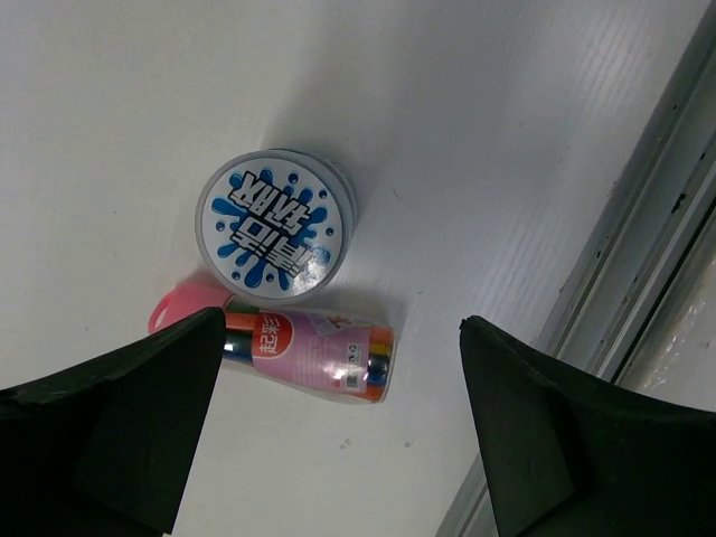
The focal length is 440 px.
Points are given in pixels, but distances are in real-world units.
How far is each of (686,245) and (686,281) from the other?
0.020 meters

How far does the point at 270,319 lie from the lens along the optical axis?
229mm

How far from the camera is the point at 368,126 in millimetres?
230

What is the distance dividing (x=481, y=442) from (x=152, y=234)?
0.694 feet

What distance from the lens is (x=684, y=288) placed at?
244 millimetres

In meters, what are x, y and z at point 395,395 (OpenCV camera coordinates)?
(0.023, 0.076, 0.273)

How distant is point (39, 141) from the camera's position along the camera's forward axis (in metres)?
0.240

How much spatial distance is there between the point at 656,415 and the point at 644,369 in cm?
23.5

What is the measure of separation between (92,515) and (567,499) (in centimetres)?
8.4

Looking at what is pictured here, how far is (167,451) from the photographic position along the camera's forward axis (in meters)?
0.108

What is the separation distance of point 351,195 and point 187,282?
11.1 centimetres

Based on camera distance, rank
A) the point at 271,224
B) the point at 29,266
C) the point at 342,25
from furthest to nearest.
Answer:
the point at 29,266 > the point at 342,25 > the point at 271,224

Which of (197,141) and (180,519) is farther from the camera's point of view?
(180,519)

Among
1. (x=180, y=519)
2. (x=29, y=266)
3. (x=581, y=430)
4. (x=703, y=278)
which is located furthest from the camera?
(x=180, y=519)

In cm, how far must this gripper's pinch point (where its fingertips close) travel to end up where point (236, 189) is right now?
7.2

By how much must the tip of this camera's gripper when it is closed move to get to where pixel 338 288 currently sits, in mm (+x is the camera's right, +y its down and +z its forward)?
(-5, -8, 105)

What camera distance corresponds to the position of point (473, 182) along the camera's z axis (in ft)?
0.772

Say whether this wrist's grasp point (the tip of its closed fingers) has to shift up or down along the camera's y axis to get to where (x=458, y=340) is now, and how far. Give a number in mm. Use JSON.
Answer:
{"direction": "down", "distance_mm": 24}

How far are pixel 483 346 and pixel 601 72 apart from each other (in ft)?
0.580

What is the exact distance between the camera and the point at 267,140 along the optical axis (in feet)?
0.768

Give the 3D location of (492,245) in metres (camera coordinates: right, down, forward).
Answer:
(0.075, -0.015, 0.244)

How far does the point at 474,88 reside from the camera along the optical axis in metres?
0.222

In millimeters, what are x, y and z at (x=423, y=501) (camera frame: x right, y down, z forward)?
(44, 155, 295)

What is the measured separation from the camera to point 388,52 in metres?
0.219

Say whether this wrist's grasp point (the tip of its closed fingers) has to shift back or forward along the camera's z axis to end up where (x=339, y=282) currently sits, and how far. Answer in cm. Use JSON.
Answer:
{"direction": "forward", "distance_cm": 10.4}
